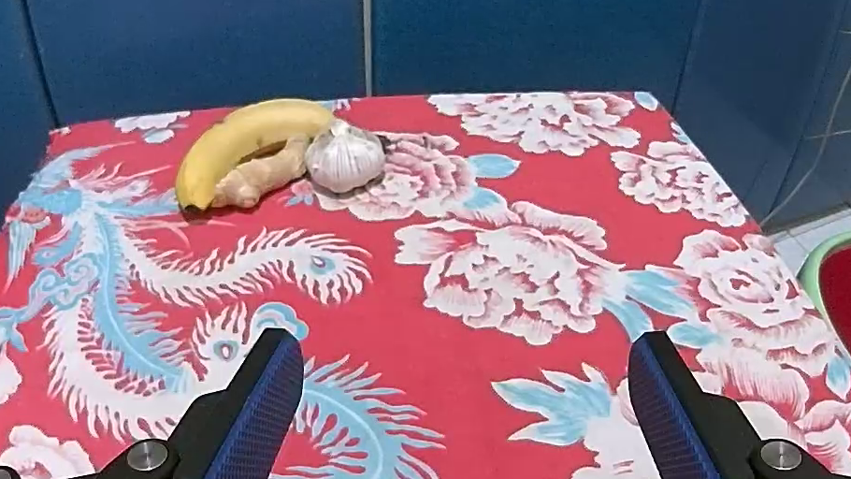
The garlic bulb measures 5.3 centimeters across.
